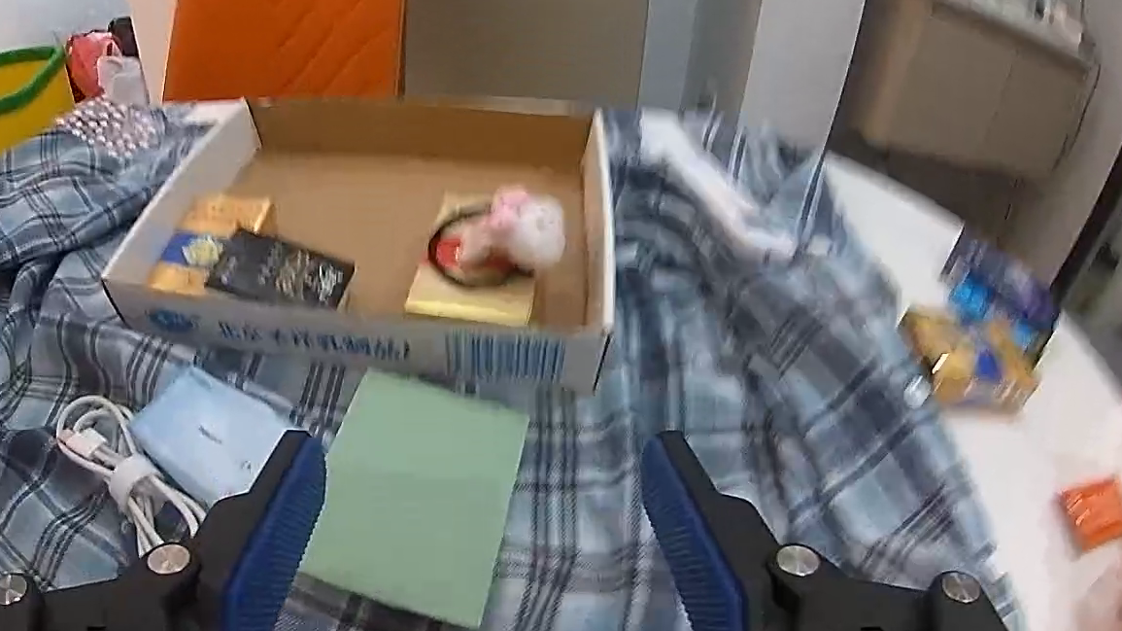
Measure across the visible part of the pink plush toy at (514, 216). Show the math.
Actual size ≈ 3.6 cm
Opposite edges: (510, 262), (517, 186)
Apparent size = √((517 − 510)² + (262 − 186)²) = 76 px
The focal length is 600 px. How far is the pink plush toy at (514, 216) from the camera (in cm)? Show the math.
Depth = focal length × actual size ÷ apparent size = 600 × 3.6 ÷ 76 = 28.4 cm
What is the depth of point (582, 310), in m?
0.292
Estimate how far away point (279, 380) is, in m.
0.260
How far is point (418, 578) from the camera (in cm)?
18.3
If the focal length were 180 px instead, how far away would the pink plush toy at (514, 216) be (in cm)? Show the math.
Depth = focal length × actual size ÷ apparent size = 180 × 3.6 ÷ 76 = 8.5 cm
